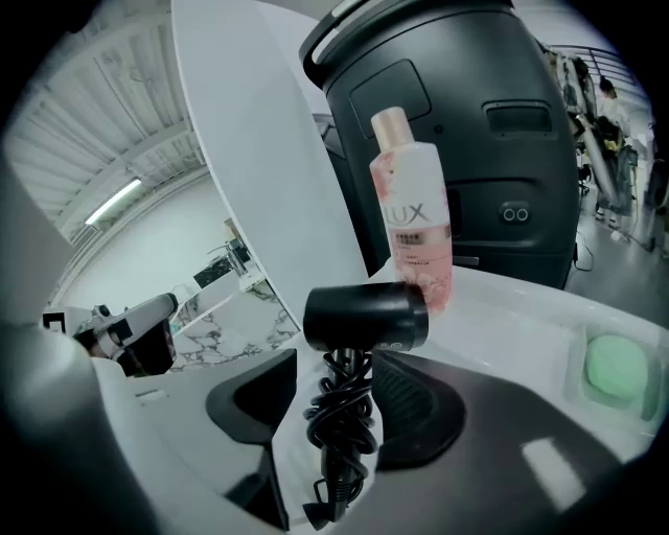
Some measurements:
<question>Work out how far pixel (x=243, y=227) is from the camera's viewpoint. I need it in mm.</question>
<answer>approx. 263 mm</answer>
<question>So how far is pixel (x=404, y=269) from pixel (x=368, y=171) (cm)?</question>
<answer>approx. 30.0 cm</answer>
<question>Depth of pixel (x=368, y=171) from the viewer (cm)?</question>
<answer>approx. 34.7 cm</answer>
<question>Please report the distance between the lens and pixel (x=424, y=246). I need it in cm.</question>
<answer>approx. 13.8 cm</answer>
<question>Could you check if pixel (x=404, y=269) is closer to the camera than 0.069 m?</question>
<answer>no</answer>
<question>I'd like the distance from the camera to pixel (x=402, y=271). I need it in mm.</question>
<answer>approx. 171 mm</answer>
